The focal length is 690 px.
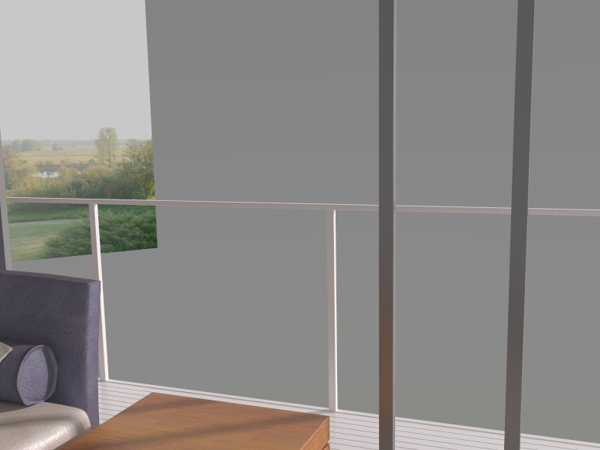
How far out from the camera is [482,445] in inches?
114

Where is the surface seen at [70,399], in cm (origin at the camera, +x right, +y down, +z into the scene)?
(-76, 58, 227)

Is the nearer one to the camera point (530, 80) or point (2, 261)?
point (530, 80)

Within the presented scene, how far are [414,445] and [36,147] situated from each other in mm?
20386

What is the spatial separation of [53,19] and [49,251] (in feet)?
23.2

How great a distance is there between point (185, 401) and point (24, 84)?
817 inches

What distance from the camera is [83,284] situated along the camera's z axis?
2262 mm

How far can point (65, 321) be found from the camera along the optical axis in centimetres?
228

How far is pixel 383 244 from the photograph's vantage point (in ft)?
7.54

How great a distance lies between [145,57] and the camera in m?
22.5

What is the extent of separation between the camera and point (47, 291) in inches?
90.9

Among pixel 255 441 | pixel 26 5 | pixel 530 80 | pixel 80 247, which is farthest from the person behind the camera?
pixel 80 247

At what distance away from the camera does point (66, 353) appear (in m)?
2.27

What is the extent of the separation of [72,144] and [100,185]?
1.54 metres

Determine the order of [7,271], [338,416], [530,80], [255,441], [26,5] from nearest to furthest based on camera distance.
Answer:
[255,441] < [530,80] < [7,271] < [338,416] < [26,5]

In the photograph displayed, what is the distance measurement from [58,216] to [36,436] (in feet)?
68.4

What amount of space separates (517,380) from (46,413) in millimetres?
1504

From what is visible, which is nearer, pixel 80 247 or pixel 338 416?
pixel 338 416

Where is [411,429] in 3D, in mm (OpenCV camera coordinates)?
(507, 928, 3082)

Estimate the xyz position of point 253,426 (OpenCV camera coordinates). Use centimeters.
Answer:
(-14, 59, 199)

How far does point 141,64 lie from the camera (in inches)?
883

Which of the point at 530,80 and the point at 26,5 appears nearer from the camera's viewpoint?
the point at 530,80

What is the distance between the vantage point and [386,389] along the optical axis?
2359 mm
